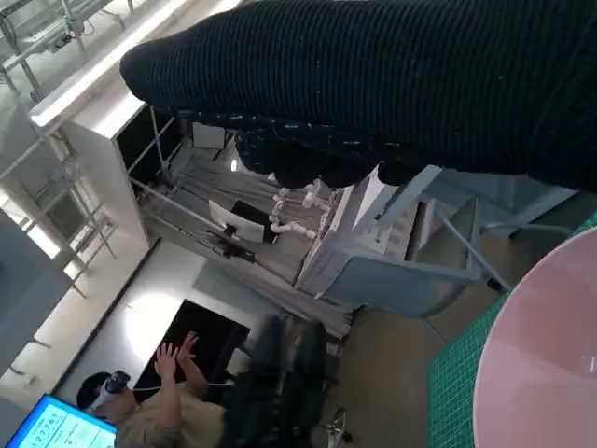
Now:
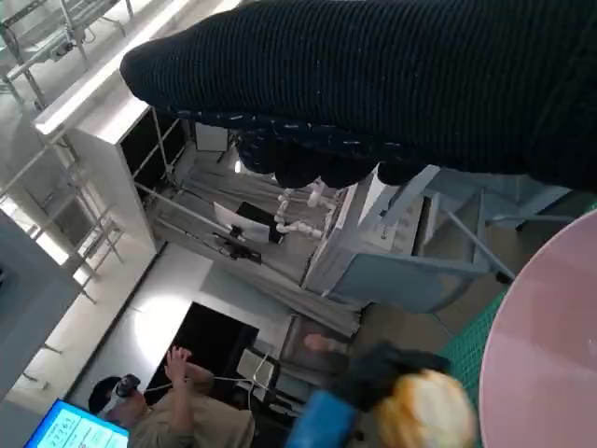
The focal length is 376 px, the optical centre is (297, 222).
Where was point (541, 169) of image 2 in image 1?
on the gripper
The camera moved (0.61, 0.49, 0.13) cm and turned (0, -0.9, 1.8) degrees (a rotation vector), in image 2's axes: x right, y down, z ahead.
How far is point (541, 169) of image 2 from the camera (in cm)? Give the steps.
Match in image 1: it moves with the camera, so can't triangulate
Depth ≈ 6.7 cm
